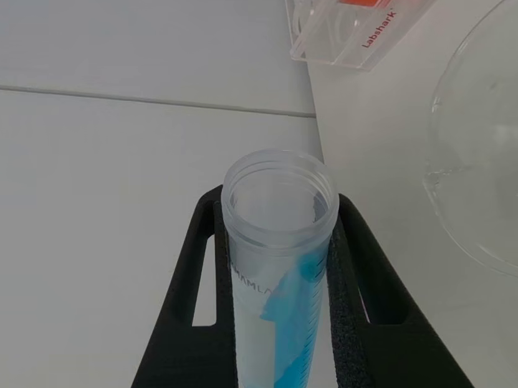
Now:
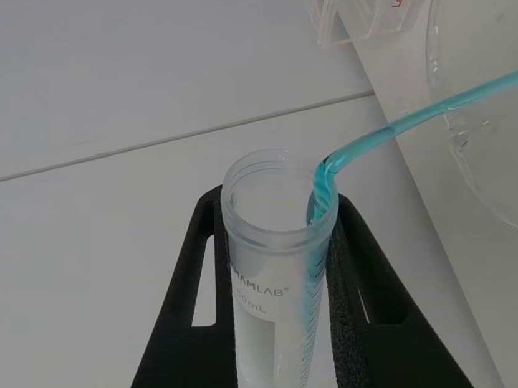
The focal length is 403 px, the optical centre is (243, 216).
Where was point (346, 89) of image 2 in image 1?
[292, 104]
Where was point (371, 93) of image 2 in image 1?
[313, 115]
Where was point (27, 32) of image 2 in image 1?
out of view
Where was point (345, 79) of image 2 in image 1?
[291, 92]
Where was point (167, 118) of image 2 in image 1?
[112, 73]
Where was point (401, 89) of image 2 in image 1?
[342, 120]
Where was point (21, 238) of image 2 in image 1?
out of view
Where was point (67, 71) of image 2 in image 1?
out of view
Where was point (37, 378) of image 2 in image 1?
out of view
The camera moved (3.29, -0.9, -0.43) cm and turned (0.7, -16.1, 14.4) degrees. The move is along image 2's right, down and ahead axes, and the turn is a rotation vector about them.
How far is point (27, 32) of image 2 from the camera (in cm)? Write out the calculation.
Same point in image 1: out of view, so can't triangulate
Depth by eye ≈ 43.8 cm
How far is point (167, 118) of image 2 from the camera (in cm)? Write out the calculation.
Same point in image 1: (112, 73)
Lens distortion: small
Without the rotation = (112, 73) rotated by (-0.7, 16.1, -14.4) degrees = (200, 108)
Shift in x = 200 - 167 = 33 px
Pixels from centre = 200 - 243 = -43 px
Depth = (focal length × move right - pixels from centre × move ahead) / shift = (403 × 3.29 - (-43) × (-0.43)) / 33 = (1325.87 - 18.49) / 33 = 1307.38 / 33 = 39.6 cm
